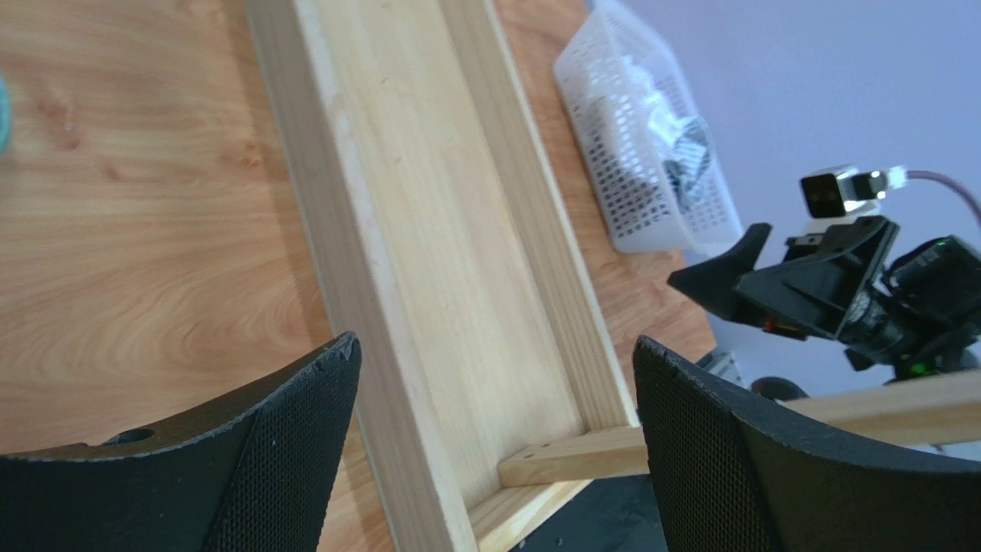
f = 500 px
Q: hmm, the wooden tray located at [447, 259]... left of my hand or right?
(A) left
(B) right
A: A
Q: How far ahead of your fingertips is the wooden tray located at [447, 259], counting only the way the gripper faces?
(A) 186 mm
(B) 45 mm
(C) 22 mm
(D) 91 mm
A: A
